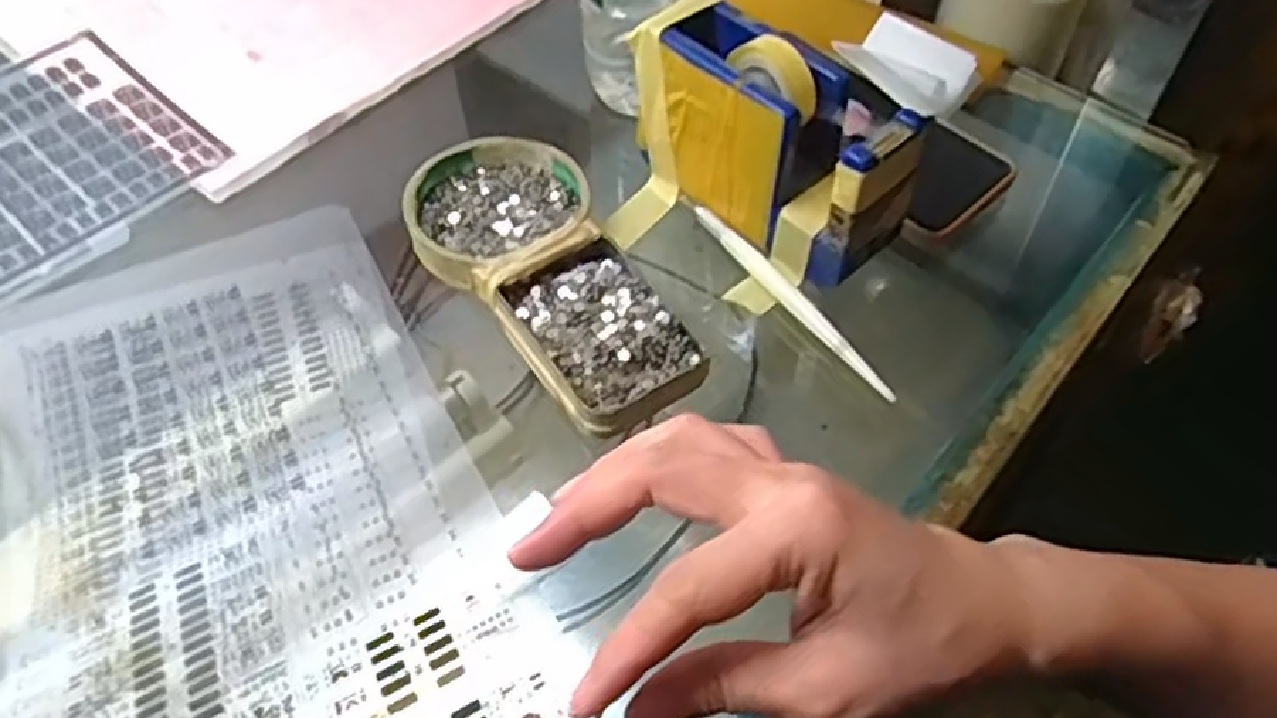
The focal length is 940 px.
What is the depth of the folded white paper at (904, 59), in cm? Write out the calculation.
Opposite edges: (832, 41), (963, 103)
Physical size across the line of sight ≈ 7.9 cm
Apparent size = √((963 - 832)² + (103 - 41)²) = 145 px
Distance = focal length × physical size / apparent size = 940 × 7.9 / 145 = 51.2 cm
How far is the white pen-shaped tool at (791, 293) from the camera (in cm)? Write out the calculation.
Opposite edges: (692, 207), (895, 401)
Physical size across the line of sight ≈ 12.7 cm
Apparent size = √((895 - 692)² + (401 - 207)²) = 281 px
Distance = focal length × physical size / apparent size = 940 × 12.7 / 281 = 42.5 cm
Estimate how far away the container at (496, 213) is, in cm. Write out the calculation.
Opposite edges: (415, 257), (573, 159)
Physical size across the line of sight ≈ 8.7 cm
Apparent size = √((573 - 415)² + (257 - 159)²) = 186 px
Distance = focal length × physical size / apparent size = 940 × 8.7 / 186 = 44.0 cm
